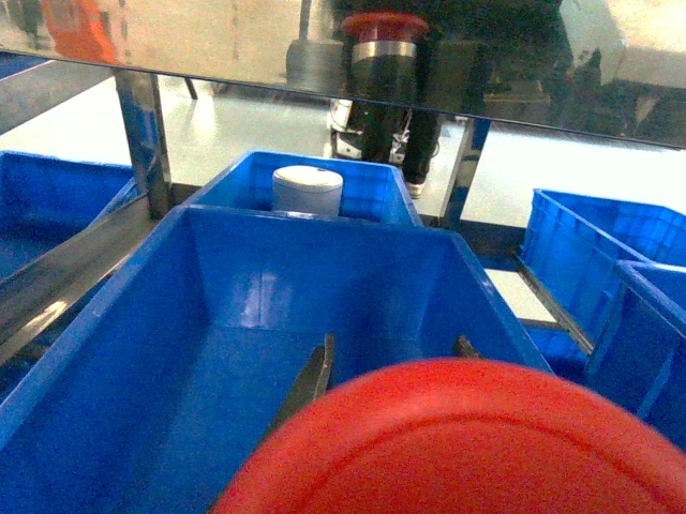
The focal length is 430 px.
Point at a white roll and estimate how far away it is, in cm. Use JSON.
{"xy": [308, 192], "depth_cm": 83.4}
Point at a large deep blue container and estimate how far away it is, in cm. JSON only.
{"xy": [269, 269], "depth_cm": 56.1}
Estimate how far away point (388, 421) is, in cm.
7.0
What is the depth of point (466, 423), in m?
0.07
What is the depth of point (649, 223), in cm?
99.8
